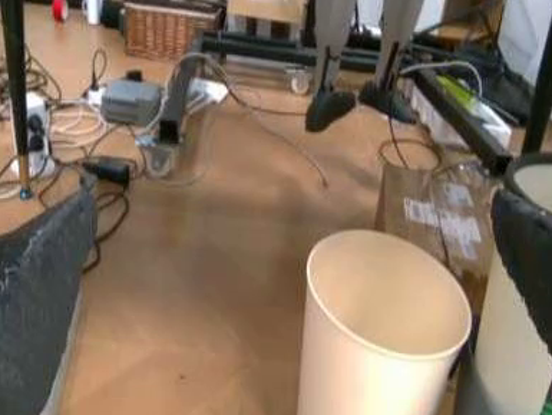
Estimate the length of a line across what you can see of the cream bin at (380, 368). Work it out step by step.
Physical span ~ 19.6 cm
Edge pixels: (300, 363), (449, 373)
Span in the image = sqrt((449 - 300)**2 + (373 - 363)**2) = 149 px
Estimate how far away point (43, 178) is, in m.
1.290
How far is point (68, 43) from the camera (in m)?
2.159
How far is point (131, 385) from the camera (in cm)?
81.1
